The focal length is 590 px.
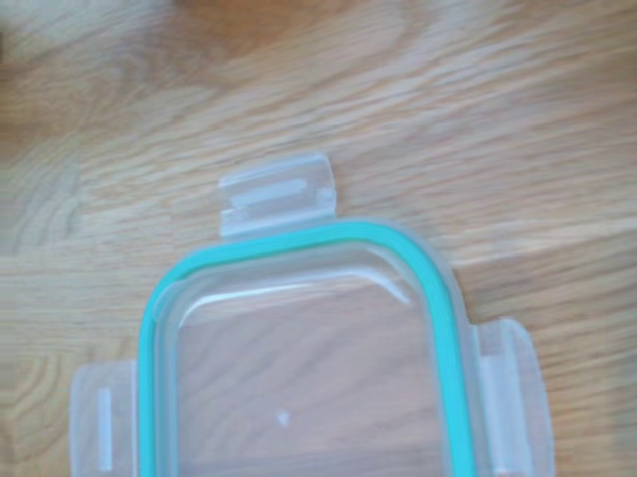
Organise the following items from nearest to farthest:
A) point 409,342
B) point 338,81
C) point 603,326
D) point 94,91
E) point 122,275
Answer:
point 603,326 < point 409,342 < point 338,81 < point 122,275 < point 94,91

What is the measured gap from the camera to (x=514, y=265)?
0.183 metres

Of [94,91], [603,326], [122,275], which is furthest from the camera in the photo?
[94,91]

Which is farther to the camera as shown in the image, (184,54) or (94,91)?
(94,91)

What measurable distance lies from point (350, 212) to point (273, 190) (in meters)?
0.034

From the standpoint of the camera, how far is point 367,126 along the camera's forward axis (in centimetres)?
21.4

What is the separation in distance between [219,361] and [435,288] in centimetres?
9.0

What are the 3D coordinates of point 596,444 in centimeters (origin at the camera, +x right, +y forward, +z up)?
(7.4, 16.6, -5.6)

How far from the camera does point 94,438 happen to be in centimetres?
24.8

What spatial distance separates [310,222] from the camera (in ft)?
0.713

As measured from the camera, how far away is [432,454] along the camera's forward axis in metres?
0.186

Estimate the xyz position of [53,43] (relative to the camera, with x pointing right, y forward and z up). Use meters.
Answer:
(-0.136, 0.299, 0.099)

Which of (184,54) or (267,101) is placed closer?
(267,101)

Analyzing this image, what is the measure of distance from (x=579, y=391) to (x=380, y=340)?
0.061m

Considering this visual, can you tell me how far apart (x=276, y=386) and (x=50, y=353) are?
0.387ft

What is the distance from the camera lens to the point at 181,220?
0.246 meters

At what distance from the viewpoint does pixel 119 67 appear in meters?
0.275

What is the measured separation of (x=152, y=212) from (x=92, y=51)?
3.64 inches

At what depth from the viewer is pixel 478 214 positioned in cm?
19.1

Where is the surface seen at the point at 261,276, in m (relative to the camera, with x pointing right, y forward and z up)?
(-0.025, 0.224, -0.013)

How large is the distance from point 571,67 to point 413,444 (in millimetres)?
127

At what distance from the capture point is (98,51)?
0.284 metres

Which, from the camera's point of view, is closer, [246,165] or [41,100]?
[246,165]
